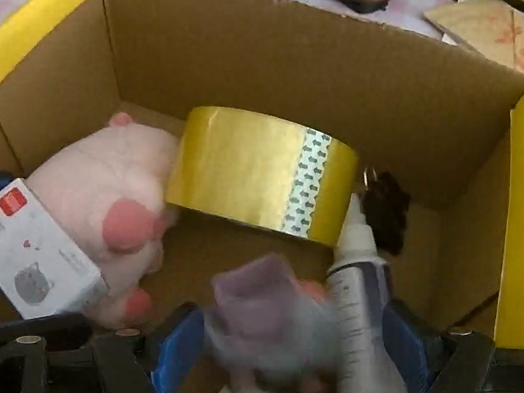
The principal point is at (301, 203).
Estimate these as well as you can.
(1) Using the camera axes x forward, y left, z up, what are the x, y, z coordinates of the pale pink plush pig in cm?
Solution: (16.2, 7.2, 0.0)
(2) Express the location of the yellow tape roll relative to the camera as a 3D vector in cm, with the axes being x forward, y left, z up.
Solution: (17.1, 1.3, 0.9)
